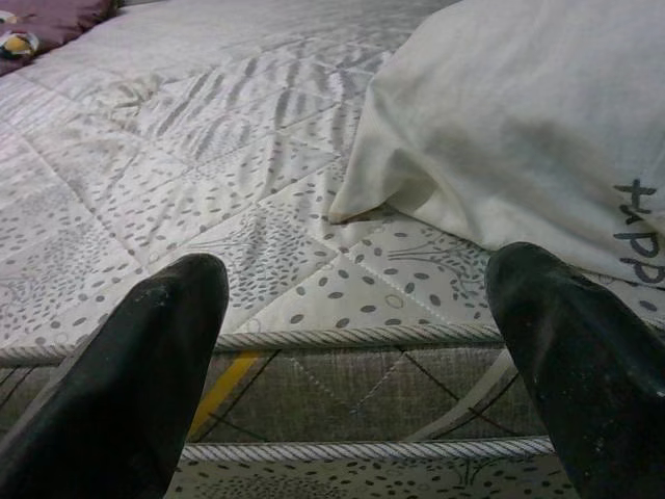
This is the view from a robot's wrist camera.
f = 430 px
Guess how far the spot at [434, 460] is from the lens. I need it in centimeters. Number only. 26.9
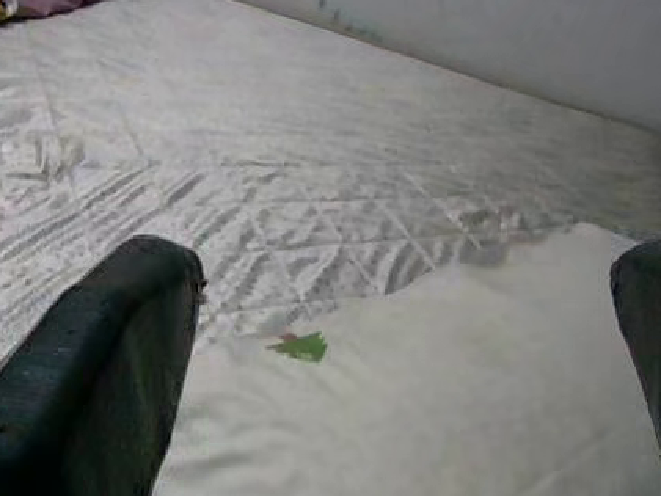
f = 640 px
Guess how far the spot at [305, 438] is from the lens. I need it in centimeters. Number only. 37.5
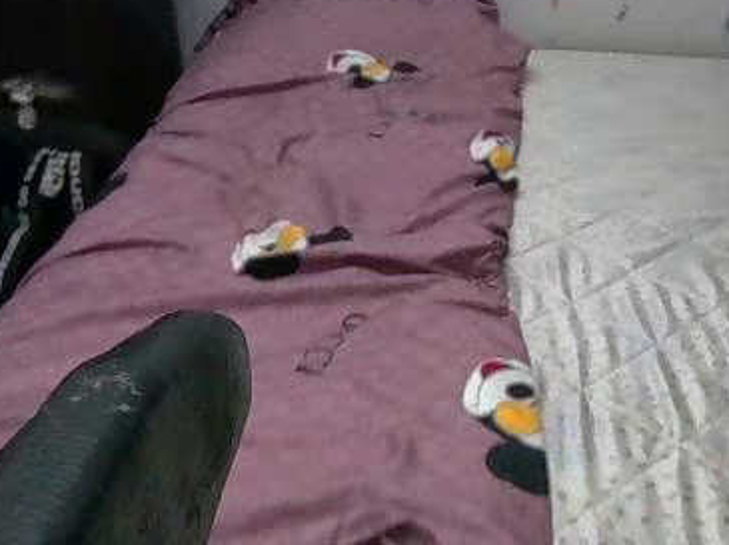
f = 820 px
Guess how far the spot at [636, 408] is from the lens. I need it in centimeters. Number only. 62.3
